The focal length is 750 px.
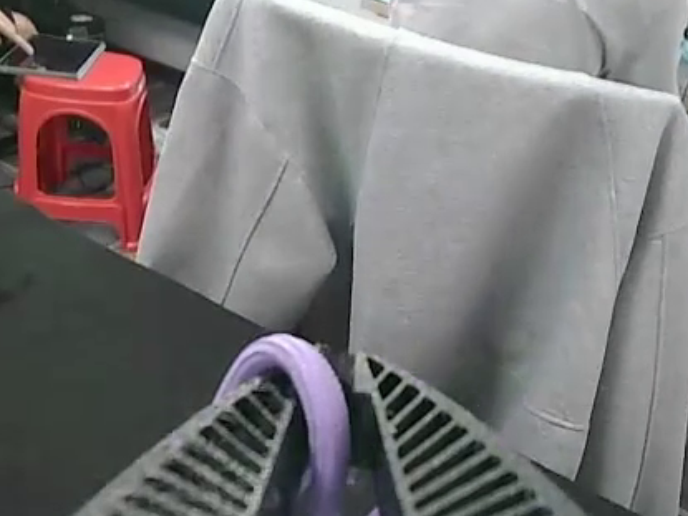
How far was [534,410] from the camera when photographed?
2.425 feet

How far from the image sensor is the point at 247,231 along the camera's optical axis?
79.5 centimetres

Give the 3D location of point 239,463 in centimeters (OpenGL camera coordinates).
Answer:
(-1.4, -2.8, -10.5)

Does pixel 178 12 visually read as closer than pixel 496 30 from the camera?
No

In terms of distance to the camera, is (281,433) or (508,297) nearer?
(281,433)

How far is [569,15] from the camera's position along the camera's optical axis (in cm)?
80.2

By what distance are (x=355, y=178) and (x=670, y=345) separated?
1.104 ft

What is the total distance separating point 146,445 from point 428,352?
1.039 ft

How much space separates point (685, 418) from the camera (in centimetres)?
71.5

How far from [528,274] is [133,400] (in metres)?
0.367

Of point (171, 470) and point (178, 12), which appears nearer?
point (171, 470)

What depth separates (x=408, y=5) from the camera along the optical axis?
0.885 metres

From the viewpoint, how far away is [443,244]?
0.712 m

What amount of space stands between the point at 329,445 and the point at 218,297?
0.733 metres

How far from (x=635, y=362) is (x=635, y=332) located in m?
0.030

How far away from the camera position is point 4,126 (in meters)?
2.030

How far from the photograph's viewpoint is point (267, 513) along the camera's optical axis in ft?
0.332

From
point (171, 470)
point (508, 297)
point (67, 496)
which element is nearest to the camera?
point (171, 470)

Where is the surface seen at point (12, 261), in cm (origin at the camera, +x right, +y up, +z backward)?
(-30.2, -0.3, -70.6)

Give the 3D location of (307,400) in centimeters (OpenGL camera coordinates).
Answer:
(-0.6, -2.2, -11.9)

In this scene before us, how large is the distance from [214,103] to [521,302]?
0.362m

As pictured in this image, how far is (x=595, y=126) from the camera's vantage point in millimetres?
614

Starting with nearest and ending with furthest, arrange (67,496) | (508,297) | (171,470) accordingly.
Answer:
(171,470)
(67,496)
(508,297)
